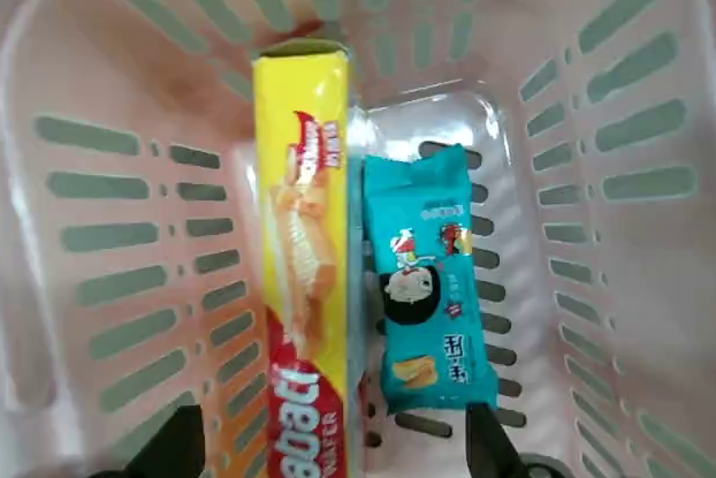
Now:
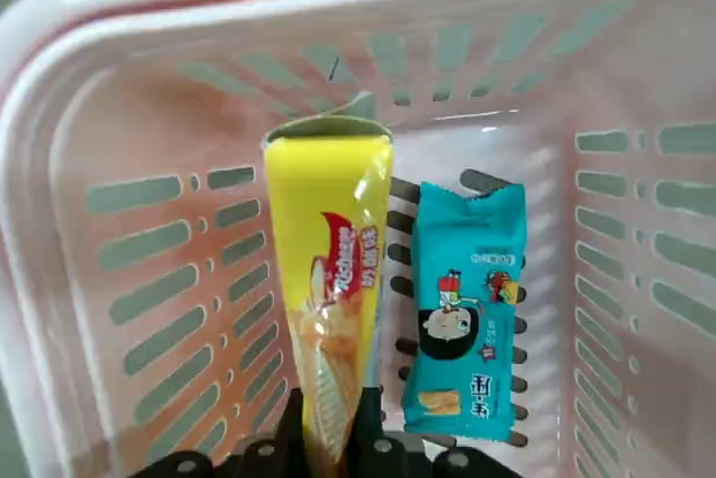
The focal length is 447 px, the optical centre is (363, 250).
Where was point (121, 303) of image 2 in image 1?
[73, 232]
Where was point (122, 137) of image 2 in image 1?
[73, 73]
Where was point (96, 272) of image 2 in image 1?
[45, 193]
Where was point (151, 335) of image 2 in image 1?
[106, 275]
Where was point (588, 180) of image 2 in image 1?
[535, 125]
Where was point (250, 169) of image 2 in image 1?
[215, 156]
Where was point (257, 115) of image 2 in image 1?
[214, 92]
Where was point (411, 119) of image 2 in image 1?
[365, 97]
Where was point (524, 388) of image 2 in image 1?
[513, 361]
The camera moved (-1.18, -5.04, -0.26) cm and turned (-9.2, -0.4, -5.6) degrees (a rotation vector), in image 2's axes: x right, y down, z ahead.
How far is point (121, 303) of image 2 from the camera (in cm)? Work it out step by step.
In image 1: (73, 232)
Lens distortion: small
With the camera's turn undone = (73, 232) rotated by (9.2, 0.4, 5.6) degrees = (77, 130)
Disparity in y = 130 − 303 = -173 px
Pixels from centre = 130 − 250 = -120 px
Depth = (focal length × move down − pixels from centre × move ahead) / disparity = (447 × (-5.04) − (-120) × (-0.26)) / (-173) = (-2252.88 − 31.2) / (-173) = -2284.08 / (-173) = 13.2 cm
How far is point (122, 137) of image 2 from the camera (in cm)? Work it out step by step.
In image 1: (73, 73)
Lens distortion: small
With the camera's turn undone = (73, 73) rotated by (9.2, 0.4, 5.6) degrees = (76, -46)
Disparity in y = -46 − 137 = -183 px
Pixels from centre = -46 − 250 = -296 px
Depth = (focal length × move down − pixels from centre × move ahead) / disparity = (447 × (-5.04) − (-296) × (-0.26)) / (-183) = (-2252.88 − 76.96) / (-183) = -2329.84 / (-183) = 12.7 cm
